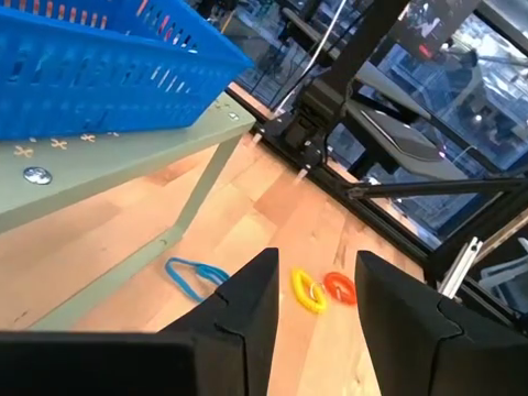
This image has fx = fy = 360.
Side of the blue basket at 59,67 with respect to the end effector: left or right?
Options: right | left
left
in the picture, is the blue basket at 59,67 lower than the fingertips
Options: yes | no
no
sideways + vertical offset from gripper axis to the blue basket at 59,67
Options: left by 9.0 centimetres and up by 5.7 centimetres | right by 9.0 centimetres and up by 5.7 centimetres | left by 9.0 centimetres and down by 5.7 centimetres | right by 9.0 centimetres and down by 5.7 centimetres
left by 9.0 centimetres and up by 5.7 centimetres
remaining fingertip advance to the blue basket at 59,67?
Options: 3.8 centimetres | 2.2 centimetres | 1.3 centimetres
3.8 centimetres
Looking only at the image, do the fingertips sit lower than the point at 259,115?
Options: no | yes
yes
